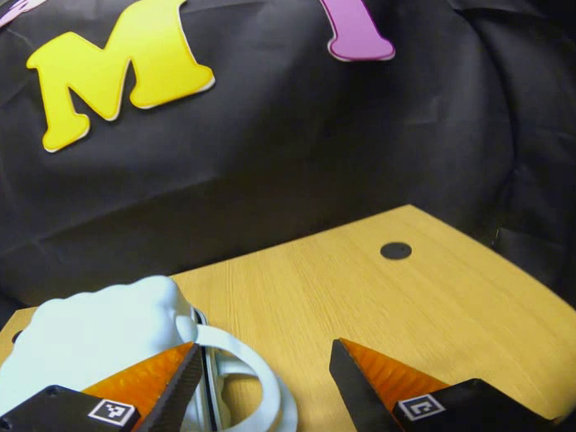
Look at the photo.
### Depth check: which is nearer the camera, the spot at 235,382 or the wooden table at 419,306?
The spot at 235,382

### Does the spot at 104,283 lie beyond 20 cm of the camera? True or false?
True

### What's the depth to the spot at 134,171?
Approximately 37.3 cm

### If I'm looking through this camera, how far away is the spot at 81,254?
Approximately 39.8 cm

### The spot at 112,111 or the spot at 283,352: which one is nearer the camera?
The spot at 283,352

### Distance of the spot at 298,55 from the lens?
Approximately 36.3 cm

